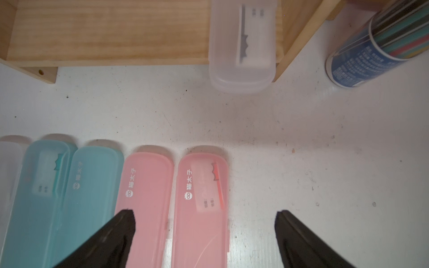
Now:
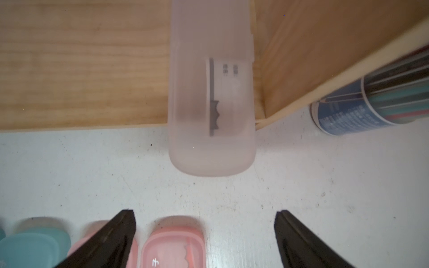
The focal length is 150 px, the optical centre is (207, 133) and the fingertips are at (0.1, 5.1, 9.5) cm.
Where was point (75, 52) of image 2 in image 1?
[140, 7]
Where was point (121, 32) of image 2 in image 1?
out of view
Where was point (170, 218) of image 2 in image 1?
[199, 147]
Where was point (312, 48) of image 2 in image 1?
out of view
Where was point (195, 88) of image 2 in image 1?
[230, 26]
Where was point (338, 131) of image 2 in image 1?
[349, 81]
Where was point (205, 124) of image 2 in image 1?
[237, 52]
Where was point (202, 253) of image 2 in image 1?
[226, 173]
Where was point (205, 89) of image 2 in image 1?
[237, 26]
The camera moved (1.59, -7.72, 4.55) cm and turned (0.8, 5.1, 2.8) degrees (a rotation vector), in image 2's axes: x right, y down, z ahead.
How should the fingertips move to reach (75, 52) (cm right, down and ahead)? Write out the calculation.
In image 1: (140, 7)
Lens distortion: small, but non-square pixels can throw off triangulation
Depth by eye ≈ 14.8 cm
Right of the camera ≈ -13.0 cm
Down from the camera ≈ -7.5 cm
From the fingertips = (right, down, depth) - fingertips = (-13.0, -7.5, 14.8) - (0.1, 5.1, 9.5) = (-13.1, -12.6, 5.3) cm
Between the fingers? no
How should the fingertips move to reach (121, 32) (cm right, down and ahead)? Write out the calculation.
In image 1: out of view, so can't triangulate
Depth by eye ≈ 15.4 cm
Right of the camera ≈ -8.8 cm
Down from the camera ≈ -9.7 cm
From the fingertips = (right, down, depth) - fingertips = (-8.8, -9.7, 15.4) - (0.1, 5.1, 9.5) = (-8.9, -14.8, 5.9) cm
Between the fingers? no
